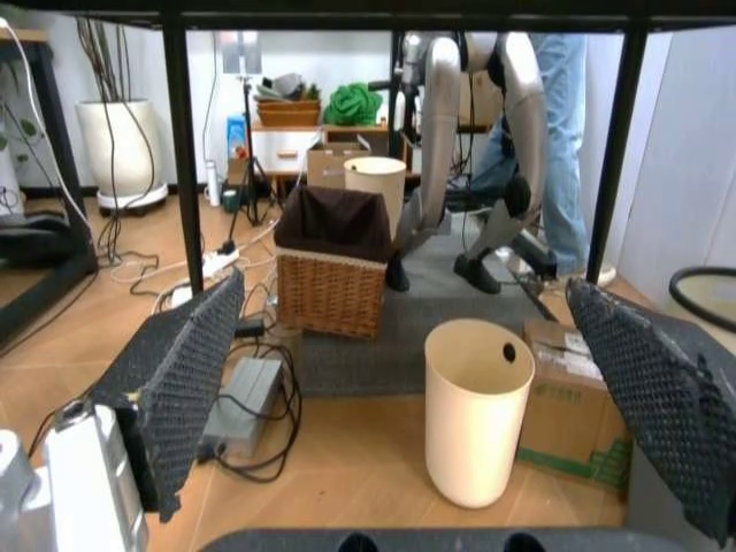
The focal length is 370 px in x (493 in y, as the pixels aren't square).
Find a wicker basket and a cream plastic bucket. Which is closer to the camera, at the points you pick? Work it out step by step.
Wicker basket: pixel (330, 293), depth: about 105.3 cm
Cream plastic bucket: pixel (474, 476), depth: about 76.8 cm
Comparison: 76.8 < 105.3
Closer to the camera: cream plastic bucket
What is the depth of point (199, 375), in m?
0.092
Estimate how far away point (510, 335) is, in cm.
85.2
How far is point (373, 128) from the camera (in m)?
2.341
